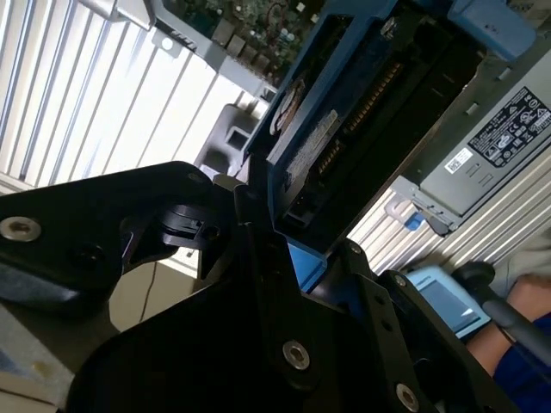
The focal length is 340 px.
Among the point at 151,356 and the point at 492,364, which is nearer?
the point at 151,356

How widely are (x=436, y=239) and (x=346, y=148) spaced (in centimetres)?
53.7

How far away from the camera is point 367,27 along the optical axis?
12.0 centimetres

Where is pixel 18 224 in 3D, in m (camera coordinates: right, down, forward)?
(-0.051, 0.004, 0.067)

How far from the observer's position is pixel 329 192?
11.9cm

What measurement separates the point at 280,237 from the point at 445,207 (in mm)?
308

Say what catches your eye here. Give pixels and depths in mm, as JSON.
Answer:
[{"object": "disk", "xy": [343, 113], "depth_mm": 114}]

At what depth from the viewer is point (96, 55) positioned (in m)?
0.429

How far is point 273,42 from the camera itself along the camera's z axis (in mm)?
408

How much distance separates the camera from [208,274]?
0.106m

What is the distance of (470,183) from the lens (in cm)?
34.2

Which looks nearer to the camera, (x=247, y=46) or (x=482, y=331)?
(x=247, y=46)

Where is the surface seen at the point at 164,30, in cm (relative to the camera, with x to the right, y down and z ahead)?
(-9.2, -14.6, 28.3)

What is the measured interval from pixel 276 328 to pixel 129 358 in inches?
1.10

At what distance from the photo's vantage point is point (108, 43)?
42.2cm

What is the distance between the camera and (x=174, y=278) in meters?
0.614

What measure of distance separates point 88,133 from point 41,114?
0.211 ft

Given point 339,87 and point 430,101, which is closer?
point 430,101
